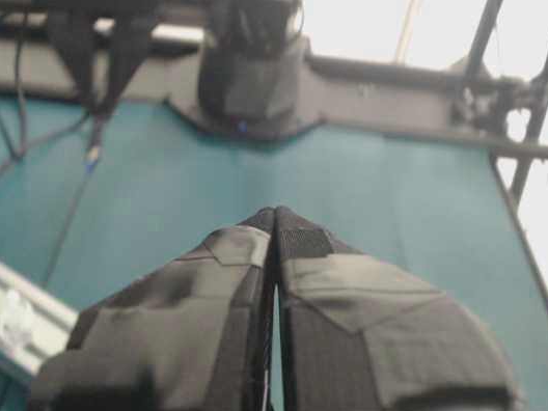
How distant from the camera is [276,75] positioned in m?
0.764

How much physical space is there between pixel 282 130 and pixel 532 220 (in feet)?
0.995

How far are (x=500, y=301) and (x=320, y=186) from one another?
0.224 metres

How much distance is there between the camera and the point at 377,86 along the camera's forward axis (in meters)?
0.927

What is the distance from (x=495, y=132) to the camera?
2.857 feet

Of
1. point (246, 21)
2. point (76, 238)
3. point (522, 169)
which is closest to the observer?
point (76, 238)

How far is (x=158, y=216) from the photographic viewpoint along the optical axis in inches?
26.18

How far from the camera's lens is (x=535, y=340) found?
60.5cm

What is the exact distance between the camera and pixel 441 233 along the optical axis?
0.700 m

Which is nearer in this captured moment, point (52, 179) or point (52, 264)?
point (52, 264)

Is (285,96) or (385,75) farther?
(385,75)

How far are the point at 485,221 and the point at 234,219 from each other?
27.9 cm

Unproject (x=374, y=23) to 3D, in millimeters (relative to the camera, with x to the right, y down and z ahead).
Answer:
(228, -416, 1499)

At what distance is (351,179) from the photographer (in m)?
0.750

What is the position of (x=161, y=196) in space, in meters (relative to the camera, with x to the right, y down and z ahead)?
(-0.117, -0.009, 0.687)

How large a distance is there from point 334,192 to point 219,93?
182mm

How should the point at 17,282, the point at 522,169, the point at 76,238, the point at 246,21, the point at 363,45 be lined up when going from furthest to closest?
1. the point at 363,45
2. the point at 522,169
3. the point at 246,21
4. the point at 76,238
5. the point at 17,282

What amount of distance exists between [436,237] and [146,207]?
0.991 feet

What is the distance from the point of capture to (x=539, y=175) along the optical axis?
808 mm

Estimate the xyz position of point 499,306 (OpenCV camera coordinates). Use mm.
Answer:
(216, 97, 632)

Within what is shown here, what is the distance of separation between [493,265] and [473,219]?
69mm

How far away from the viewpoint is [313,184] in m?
0.735

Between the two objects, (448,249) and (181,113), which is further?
(181,113)
